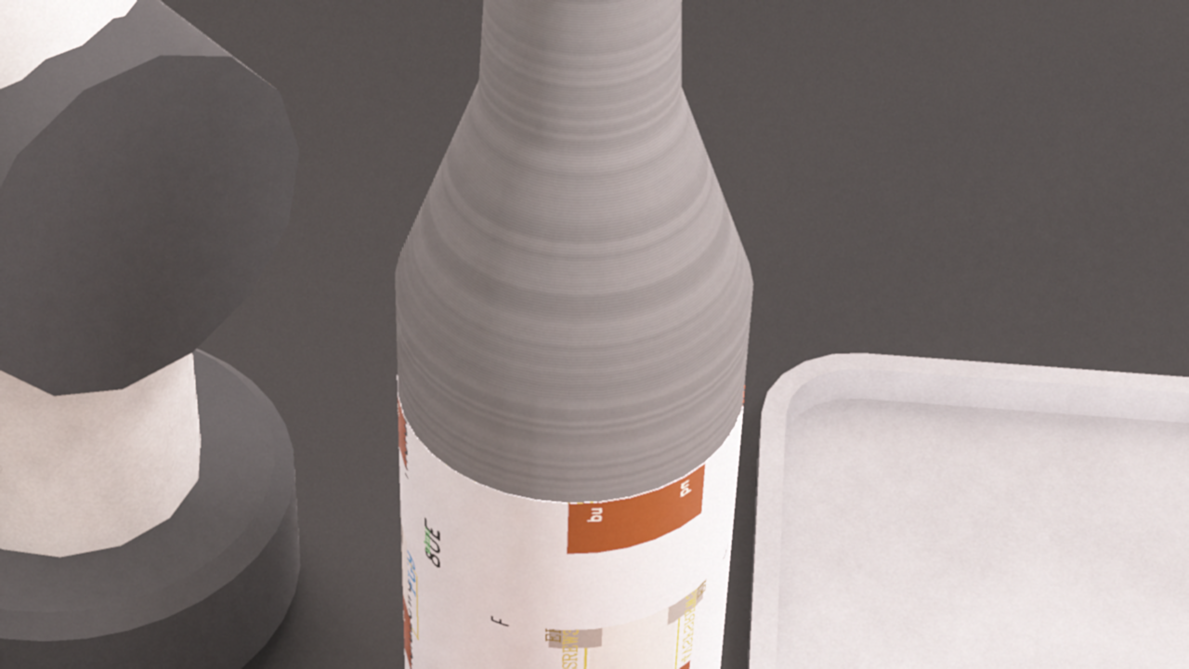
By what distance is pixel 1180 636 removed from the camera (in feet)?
1.887

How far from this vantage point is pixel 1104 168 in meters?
0.704

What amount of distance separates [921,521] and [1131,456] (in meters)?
0.055

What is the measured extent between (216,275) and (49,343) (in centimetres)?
3.6

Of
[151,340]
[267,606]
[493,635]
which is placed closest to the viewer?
[493,635]

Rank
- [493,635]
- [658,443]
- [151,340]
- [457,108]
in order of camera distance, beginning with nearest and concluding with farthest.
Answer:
[658,443]
[493,635]
[151,340]
[457,108]

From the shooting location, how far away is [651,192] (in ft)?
1.371

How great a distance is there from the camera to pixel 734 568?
591mm

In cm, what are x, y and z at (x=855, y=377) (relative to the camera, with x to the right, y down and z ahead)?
(6.1, 1.0, 62.5)

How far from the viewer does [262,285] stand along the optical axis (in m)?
0.658

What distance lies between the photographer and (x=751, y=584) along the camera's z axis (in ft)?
1.915

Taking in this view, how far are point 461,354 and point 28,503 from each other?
13.9cm

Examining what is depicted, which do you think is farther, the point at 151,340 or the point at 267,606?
the point at 267,606

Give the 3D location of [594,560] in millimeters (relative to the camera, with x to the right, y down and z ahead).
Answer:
(0, 38, 451)

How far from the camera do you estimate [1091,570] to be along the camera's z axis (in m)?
0.589

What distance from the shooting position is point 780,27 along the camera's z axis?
2.455 ft

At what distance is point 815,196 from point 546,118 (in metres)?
0.290

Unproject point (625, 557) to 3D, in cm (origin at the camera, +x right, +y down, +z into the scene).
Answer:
(0.5, 3.8, 45.2)

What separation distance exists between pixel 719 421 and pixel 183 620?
0.469ft

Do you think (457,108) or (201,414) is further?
(457,108)

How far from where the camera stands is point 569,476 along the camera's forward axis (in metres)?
0.438

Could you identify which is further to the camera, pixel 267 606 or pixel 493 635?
pixel 267 606
